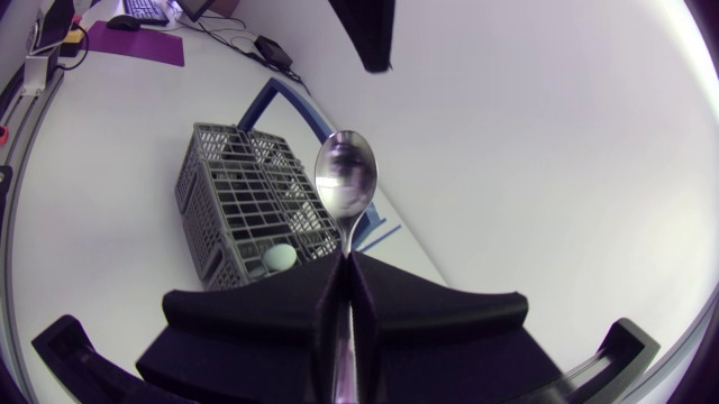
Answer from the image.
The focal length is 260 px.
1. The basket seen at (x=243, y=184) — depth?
25.4 cm
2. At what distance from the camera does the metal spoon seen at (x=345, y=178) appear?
11.7 cm
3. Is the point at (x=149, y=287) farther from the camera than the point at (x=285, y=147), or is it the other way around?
The point at (x=285, y=147)
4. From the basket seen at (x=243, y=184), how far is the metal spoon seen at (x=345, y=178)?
17.6 cm
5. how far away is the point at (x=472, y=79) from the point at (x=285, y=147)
58.8 cm
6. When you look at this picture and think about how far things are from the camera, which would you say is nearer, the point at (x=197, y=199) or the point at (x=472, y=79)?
The point at (x=197, y=199)
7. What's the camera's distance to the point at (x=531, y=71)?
52.3 cm
